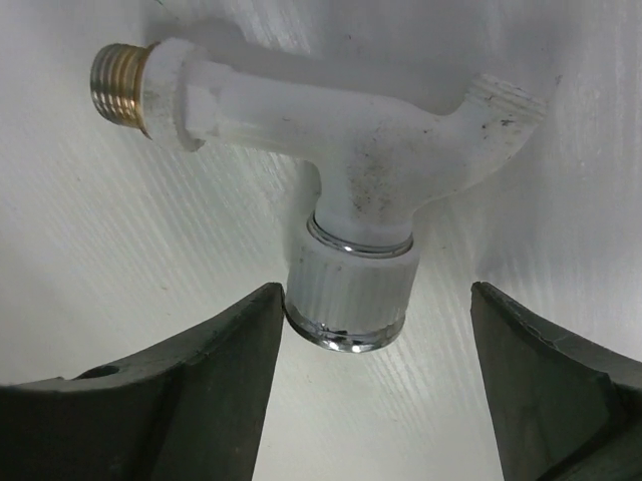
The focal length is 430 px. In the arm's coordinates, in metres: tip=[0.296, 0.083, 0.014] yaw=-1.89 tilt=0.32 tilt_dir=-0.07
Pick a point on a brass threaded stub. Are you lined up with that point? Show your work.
Brass threaded stub: at (120, 59)
Spot straight below the gripper: (375, 290)
Gap right in the picture ≈ -0.061 m
Gap up in the picture ≈ 0.076 m
Picture right, in the arm's axes = (cos(yaw), sin(yaw)) = (cos(-1.89), sin(-1.89)) = (-0.314, -0.949)
Picture up, in the arm's axes = (-sin(yaw), cos(yaw)) = (0.949, -0.314)
Move = gap right × picture right + gap up × picture up = -0.061 × (-0.314, -0.949) + 0.076 × (0.949, -0.314) = (0.091, 0.034) m
New position = tip + move = (0.296, 0.083) + (0.091, 0.034) = (0.387, 0.117) m
Distance to move = √(0.091² + 0.034²) = 0.097 m
Lined up (within 0.02 m)? 0.097 ≥ 0.02, so no
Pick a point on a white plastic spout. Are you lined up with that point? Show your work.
White plastic spout: at (398, 155)
Spot straight below the gripper: (375, 290)
Gap right in the picture ≈ 0.007 m
Gap up in the picture ≈ 0.057 m
Picture right, in the arm's axes = (cos(yaw), sin(yaw)) = (cos(-1.89), sin(-1.89)) = (-0.314, -0.949)
Picture up, in the arm's axes = (-sin(yaw), cos(yaw)) = (0.949, -0.314)
Move = gap right × picture right + gap up × picture up = 0.007 × (-0.314, -0.949) + 0.057 × (0.949, -0.314) = (0.052, -0.025) m
New position = tip + move = (0.296, 0.083) + (0.052, -0.025) = (0.348, 0.058) m
Distance to move = √(0.052² + (-0.025)²) = 0.058 m
Lined up (within 0.02 m)? 0.058 ≥ 0.02, so no
